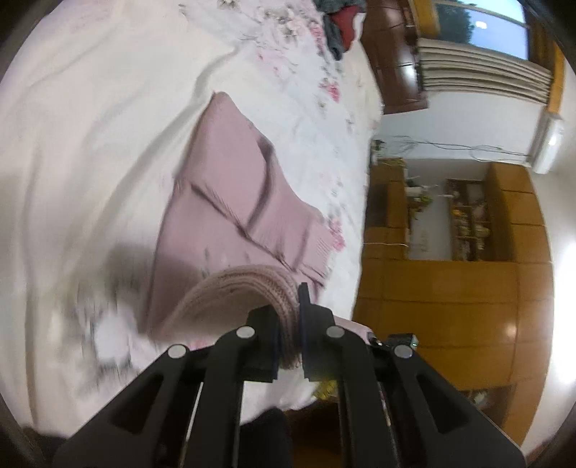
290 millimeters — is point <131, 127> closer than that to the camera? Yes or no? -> yes
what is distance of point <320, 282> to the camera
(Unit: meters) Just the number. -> 0.564
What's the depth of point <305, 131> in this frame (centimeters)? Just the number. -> 51.5
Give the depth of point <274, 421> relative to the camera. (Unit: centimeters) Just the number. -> 38.5
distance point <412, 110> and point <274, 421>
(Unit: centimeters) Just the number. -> 226.7
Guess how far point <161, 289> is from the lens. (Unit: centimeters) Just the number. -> 18.4
